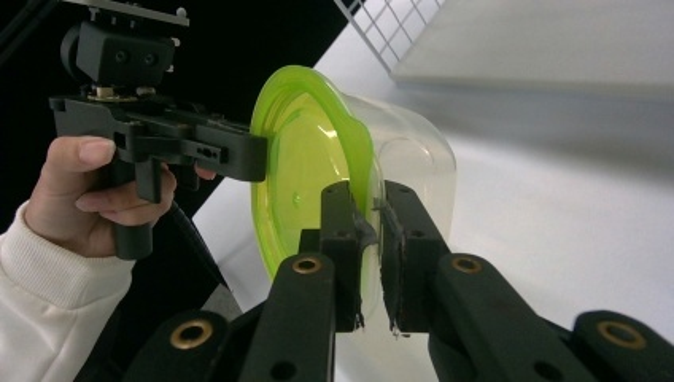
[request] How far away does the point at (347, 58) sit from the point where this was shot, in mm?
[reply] ~451mm.
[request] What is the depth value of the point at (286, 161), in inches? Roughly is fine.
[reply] ~8in.
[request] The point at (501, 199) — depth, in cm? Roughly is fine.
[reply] ~21cm.
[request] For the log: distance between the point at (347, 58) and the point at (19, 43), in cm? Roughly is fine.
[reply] ~85cm.
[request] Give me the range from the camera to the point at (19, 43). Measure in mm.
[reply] ~804mm.
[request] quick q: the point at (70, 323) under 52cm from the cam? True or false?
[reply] True.
